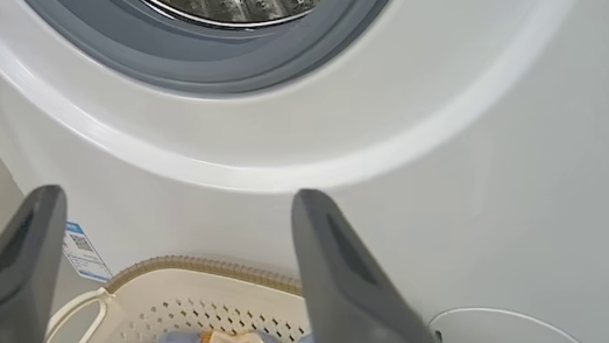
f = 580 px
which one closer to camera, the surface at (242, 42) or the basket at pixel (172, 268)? The surface at (242, 42)
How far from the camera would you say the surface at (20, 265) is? Approximately 7.8 cm
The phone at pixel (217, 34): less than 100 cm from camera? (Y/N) I don't see a phone.
